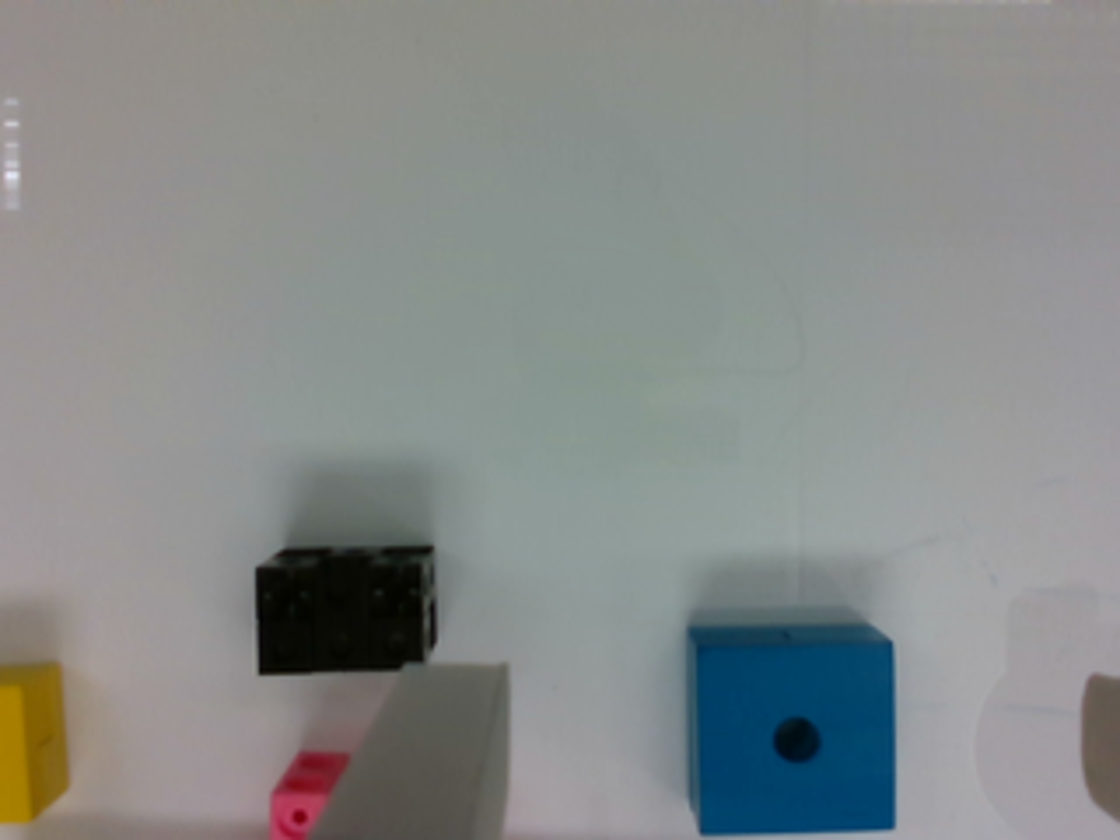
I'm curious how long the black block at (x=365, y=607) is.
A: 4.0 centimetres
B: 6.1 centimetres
B
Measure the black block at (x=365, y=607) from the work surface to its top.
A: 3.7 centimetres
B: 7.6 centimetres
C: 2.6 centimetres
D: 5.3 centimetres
A
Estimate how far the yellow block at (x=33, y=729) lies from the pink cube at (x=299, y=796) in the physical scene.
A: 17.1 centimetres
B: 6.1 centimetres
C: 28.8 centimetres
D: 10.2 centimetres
D
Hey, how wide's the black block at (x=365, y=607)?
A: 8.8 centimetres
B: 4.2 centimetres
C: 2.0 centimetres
B
